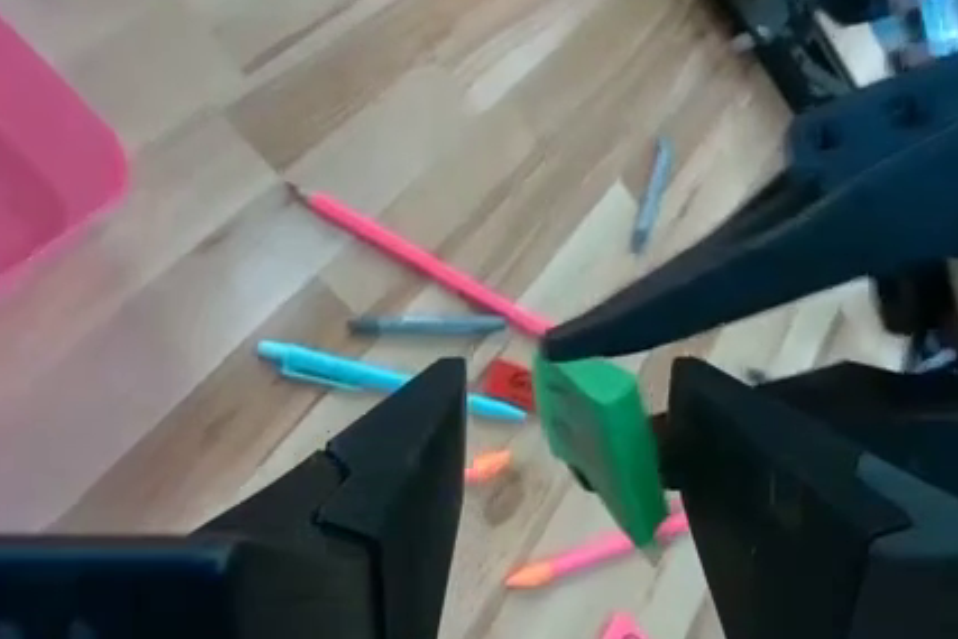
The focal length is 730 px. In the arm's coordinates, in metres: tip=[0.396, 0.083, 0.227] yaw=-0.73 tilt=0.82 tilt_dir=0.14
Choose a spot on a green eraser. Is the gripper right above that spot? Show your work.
Green eraser: pixel (586, 389)
Spot straight below the gripper: (211, 431)
Offset right in the image ~ 0.003 m
Offset up in the image ~ 0.001 m
Image right, in the arm's axes = (cos(yaw), sin(yaw)) = (cos(-0.73), sin(-0.73)) = (0.745, -0.667)
Image up, in the arm's axes = (-sin(yaw), cos(yaw)) = (0.667, 0.745)
Move = offset right * image right + offset up * image up = 0.003 * (0.745, -0.667) + 0.001 * (0.667, 0.745) = (0.003, -0.001) m
Target = tip + move = (0.396, 0.083) + (0.003, -0.001) = (0.399, 0.082) m
Length of the move = sqrt(0.003**2 + (-0.001)**2) = 0.003 m
Lined up (within 0.02 m)? 0.003 < 0.02, so yes
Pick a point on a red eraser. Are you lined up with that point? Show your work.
Red eraser: pixel (505, 386)
Spot straight below the gripper: (211, 431)
Offset right in the image ~ 0.147 m
Offset up in the image ~ 0.026 m
Image right, in the arm's axes = (cos(yaw), sin(yaw)) = (cos(-0.73), sin(-0.73)) = (0.745, -0.667)
Image up, in the arm's axes = (-sin(yaw), cos(yaw)) = (0.667, 0.745)
Move = offset right * image right + offset up * image up = 0.147 * (0.745, -0.667) + 0.026 * (0.667, 0.745) = (0.127, -0.079) m
Target = tip + move = (0.396, 0.083) + (0.127, -0.079) = (0.523, 0.004) m
Length of the move = sqrt(0.127**2 + (-0.079)**2) = 0.150 m
Lined up (within 0.02 m)? 0.150 >= 0.02, so no
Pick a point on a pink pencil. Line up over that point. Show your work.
Pink pencil: pixel (333, 209)
Spot straight below the gripper: (211, 431)
Offset right in the image ~ 0.045 m
Offset up in the image ~ 0.106 m
Image right, in the arm's axes = (cos(yaw), sin(yaw)) = (cos(-0.73), sin(-0.73)) = (0.745, -0.667)
Image up, in the arm's axes = (-sin(yaw), cos(yaw)) = (0.667, 0.745)
Move = offset right * image right + offset up * image up = 0.045 * (0.745, -0.667) + 0.106 * (0.667, 0.745) = (0.104, 0.049) m
Target = tip + move = (0.396, 0.083) + (0.104, 0.049) = (0.500, 0.132) m
Length of the move = sqrt(0.104**2 + 0.049**2) = 0.115 m
Lined up before moving (within 0.02 m)? 0.115 >= 0.02, so no
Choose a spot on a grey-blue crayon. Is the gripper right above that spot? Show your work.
Grey-blue crayon: pixel (656, 187)
Spot straight below the gripper: (211, 431)
Offset right in the image ~ 0.265 m
Offset up in the image ~ 0.162 m
Image right, in the arm's axes = (cos(yaw), sin(yaw)) = (cos(-0.73), sin(-0.73)) = (0.745, -0.667)
Image up, in the arm's axes = (-sin(yaw), cos(yaw)) = (0.667, 0.745)
Move = offset right * image right + offset up * image up = 0.265 * (0.745, -0.667) + 0.162 * (0.667, 0.745) = (0.305, -0.056) m
Target = tip + move = (0.396, 0.083) + (0.305, -0.056) = (0.701, 0.027) m
Length of the move = sqrt(0.305**2 + (-0.056)**2) = 0.310 m
Lined up (within 0.02 m)? 0.310 >= 0.02, so no
